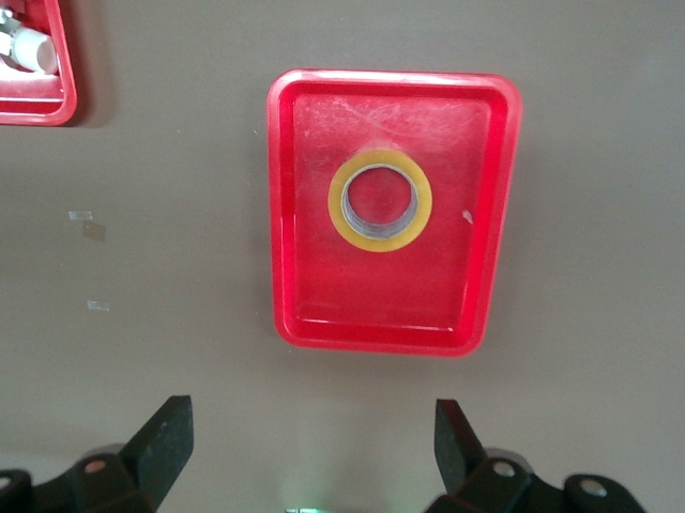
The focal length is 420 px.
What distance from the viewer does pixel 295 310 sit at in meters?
0.552

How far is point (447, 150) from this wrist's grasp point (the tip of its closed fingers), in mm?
377

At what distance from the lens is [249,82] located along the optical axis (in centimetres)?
46.2

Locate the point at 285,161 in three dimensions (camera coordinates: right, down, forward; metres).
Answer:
(-0.068, -0.109, 0.470)

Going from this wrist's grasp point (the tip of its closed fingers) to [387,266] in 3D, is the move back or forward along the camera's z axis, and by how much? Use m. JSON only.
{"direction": "forward", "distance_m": 0.360}

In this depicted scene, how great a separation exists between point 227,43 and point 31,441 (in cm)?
71.0

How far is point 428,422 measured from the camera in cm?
60.5

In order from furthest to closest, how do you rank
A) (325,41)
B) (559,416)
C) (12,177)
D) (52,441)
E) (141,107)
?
(52,441), (559,416), (12,177), (141,107), (325,41)

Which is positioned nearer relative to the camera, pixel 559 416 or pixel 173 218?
pixel 173 218

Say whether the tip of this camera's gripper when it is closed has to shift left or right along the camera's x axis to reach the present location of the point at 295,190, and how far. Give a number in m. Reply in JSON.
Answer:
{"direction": "left", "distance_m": 0.049}

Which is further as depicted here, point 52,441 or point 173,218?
point 52,441

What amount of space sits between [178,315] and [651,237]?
0.611 meters

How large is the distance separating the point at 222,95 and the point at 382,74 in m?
0.185

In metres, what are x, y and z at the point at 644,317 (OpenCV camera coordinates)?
(0.380, 0.076, 0.521)

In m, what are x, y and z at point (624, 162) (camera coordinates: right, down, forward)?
(0.312, -0.107, 0.459)

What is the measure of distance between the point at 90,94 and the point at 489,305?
0.548 meters

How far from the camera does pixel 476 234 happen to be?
0.495 m

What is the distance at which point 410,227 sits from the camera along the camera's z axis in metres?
0.455

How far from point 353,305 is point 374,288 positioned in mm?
37

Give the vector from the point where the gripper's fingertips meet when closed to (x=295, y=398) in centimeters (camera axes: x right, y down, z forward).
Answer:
(-6.2, 14.6, 44.4)

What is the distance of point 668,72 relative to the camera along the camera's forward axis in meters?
0.425

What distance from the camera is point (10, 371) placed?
63.6 cm

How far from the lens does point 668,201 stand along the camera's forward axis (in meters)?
0.469

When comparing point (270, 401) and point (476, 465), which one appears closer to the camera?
point (476, 465)

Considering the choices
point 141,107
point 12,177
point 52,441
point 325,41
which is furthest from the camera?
point 52,441

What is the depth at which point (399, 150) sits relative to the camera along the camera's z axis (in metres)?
0.473

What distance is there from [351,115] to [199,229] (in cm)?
23.8
